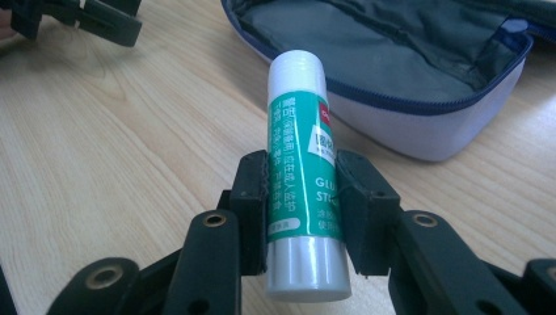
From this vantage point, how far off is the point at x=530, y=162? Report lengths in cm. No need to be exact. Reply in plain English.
The point at x=530, y=162 appears at a camera distance of 16 cm.

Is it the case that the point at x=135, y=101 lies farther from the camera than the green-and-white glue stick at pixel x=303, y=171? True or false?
true

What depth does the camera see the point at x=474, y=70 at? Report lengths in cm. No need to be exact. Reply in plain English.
The z-distance from the camera to the point at x=474, y=70 is 20 cm.

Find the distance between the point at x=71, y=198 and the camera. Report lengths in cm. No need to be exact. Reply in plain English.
The estimated depth of the point at x=71, y=198 from the camera is 16 cm.

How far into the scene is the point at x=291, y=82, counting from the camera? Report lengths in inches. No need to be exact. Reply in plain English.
In this image, the depth of the point at x=291, y=82 is roughly 5 in.

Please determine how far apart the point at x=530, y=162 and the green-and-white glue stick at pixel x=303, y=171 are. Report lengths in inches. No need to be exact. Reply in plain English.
The vector from the point at x=530, y=162 to the green-and-white glue stick at pixel x=303, y=171 has a length of 6 in.

